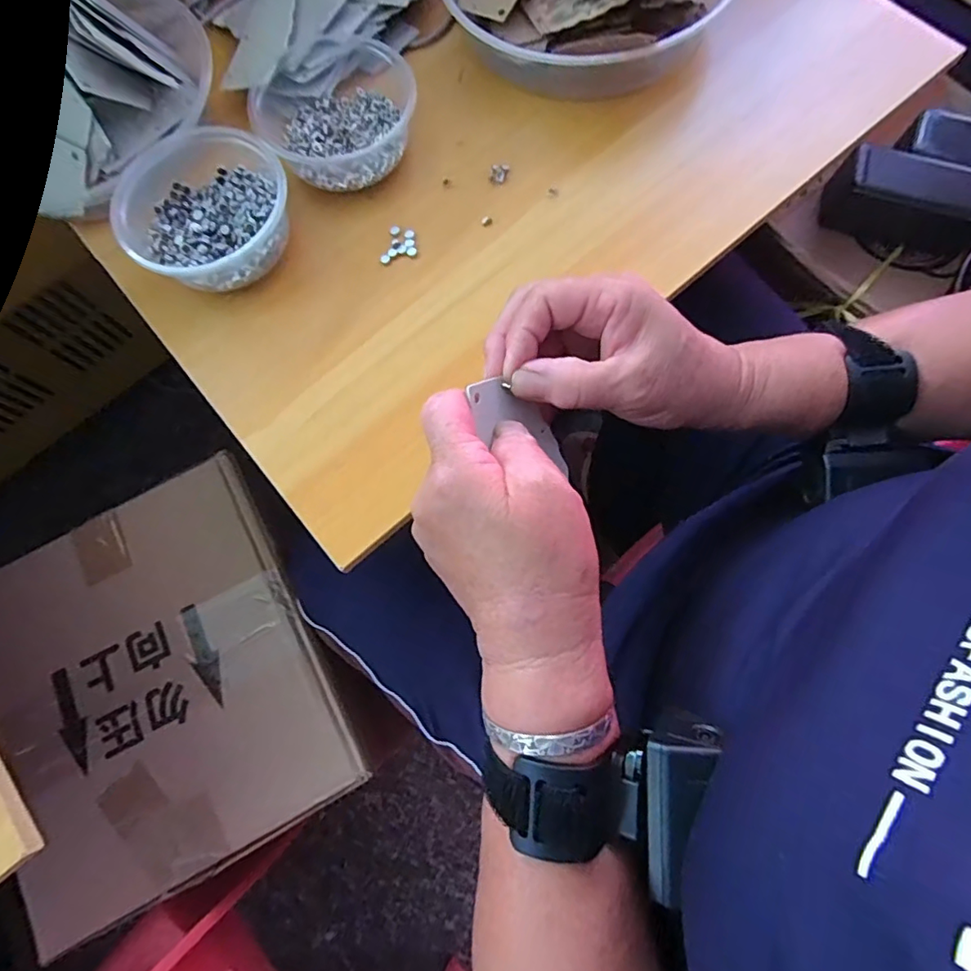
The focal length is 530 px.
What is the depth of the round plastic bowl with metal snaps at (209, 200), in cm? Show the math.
Opposite edges: (109, 213), (288, 213)
Real span ≈ 12.2 cm
Span in pixels = 288 - 109 = 179 px
Depth = focal length · real span / span in pixels = 530 · 12.2 / 179 = 36.1 cm
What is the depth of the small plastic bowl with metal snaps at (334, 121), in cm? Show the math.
Opposite edges: (257, 136), (410, 67)
Real span ≈ 11.9 cm
Span in pixels = √((410 - 257)² + (136 - 67)²) = 168 px
Depth = focal length · real span / span in pixels = 530 · 11.9 / 168 = 37.5 cm
